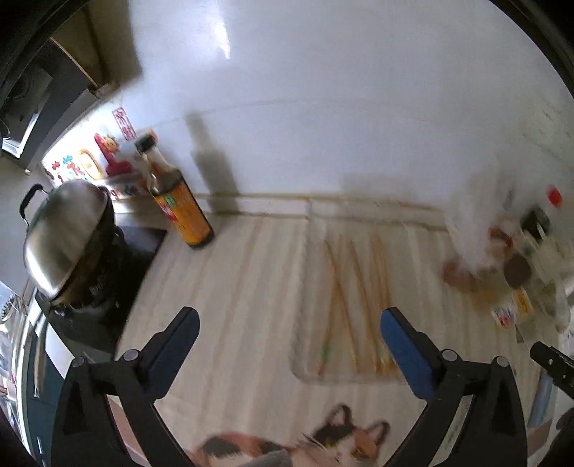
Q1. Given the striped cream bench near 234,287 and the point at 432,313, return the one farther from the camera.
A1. the striped cream bench near 234,287

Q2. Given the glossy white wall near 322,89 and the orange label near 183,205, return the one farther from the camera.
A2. the orange label

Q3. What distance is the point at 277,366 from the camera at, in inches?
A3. I'd estimate 11.0 inches.

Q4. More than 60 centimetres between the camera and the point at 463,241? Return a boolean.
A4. false

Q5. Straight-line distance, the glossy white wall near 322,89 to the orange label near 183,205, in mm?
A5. Somewhere around 277 millimetres.

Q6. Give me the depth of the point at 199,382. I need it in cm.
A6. Close to 27.2 centimetres.

